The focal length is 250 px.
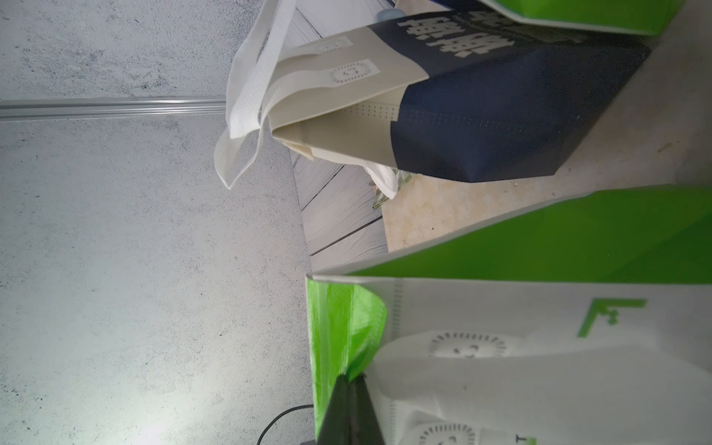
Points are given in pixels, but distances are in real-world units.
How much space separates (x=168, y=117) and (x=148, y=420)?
67.9 cm

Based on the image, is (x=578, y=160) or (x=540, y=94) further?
(x=578, y=160)

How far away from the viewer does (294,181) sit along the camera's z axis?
707 millimetres

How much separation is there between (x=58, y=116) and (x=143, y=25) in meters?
0.328

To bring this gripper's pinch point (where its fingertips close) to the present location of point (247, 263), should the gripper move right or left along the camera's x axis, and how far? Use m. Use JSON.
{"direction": "left", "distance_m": 0.274}

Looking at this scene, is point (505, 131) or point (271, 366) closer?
point (505, 131)

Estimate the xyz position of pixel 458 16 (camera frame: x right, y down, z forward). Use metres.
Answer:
(0.089, -0.171, 0.208)

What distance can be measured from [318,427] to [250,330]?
1.988 ft

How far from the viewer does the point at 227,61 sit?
1.841 ft

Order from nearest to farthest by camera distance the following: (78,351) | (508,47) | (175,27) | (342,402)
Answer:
(342,402) < (508,47) < (175,27) < (78,351)

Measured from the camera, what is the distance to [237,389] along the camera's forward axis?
621 millimetres

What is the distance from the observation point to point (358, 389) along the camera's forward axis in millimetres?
84

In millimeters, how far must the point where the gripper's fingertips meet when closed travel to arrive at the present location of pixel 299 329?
623

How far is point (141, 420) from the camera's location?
0.564 m

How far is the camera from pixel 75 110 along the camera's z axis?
574 millimetres

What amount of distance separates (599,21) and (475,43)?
0.212 ft

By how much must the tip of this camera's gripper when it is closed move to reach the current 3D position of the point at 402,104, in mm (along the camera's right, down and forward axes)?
(35, -137, 80)

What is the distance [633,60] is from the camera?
0.167m

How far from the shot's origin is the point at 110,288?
57.3cm

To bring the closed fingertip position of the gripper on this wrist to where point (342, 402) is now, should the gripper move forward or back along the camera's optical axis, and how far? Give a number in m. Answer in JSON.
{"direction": "back", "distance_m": 0.019}

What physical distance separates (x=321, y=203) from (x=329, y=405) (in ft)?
2.122

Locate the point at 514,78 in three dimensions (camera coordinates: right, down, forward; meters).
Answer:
(0.103, -0.093, 0.157)

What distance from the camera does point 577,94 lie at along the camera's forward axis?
17.4 cm

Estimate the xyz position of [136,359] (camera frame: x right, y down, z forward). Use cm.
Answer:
(-49.4, 26.3, 57.2)

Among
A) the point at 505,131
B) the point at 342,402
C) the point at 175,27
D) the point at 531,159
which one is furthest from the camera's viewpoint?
the point at 175,27

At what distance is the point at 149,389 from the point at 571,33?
86.0 cm

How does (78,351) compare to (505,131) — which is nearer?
(505,131)
